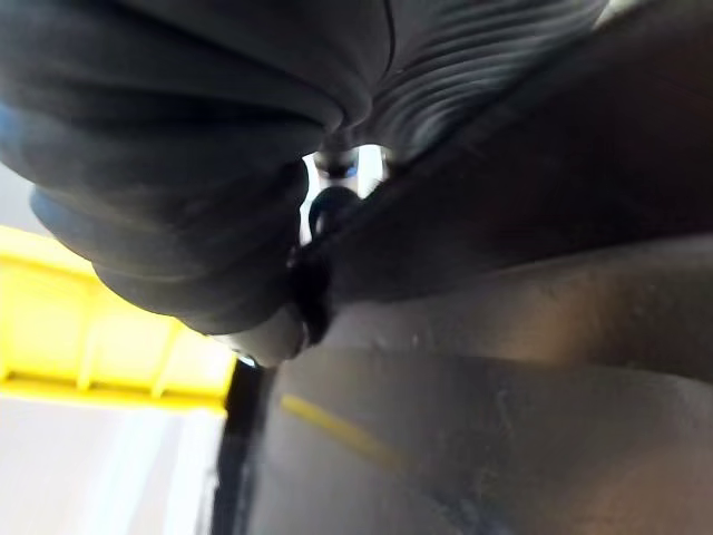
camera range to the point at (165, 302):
7 centimeters
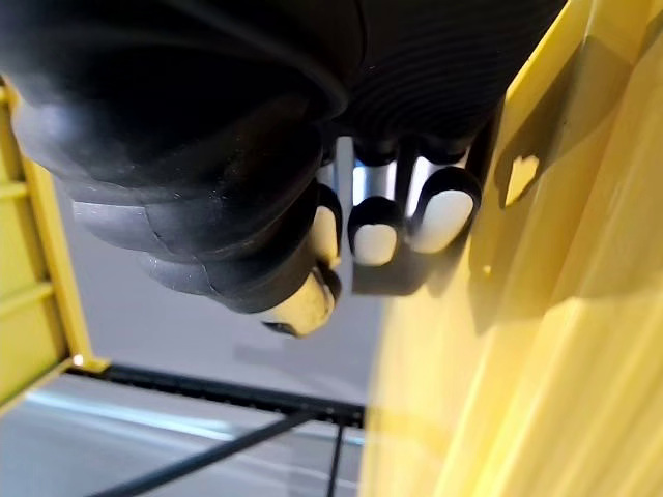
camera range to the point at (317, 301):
11 centimeters
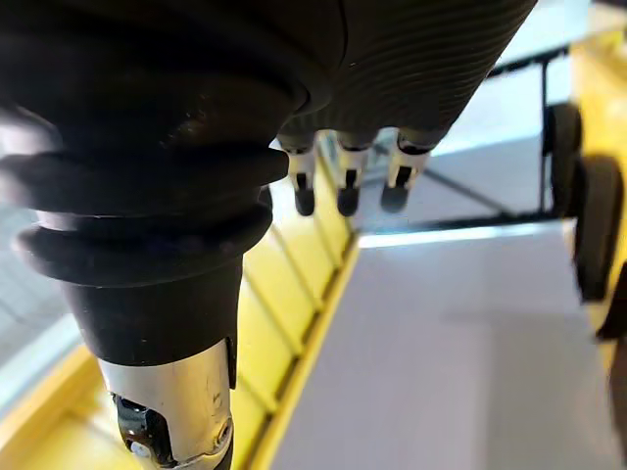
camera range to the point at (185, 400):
8 centimeters
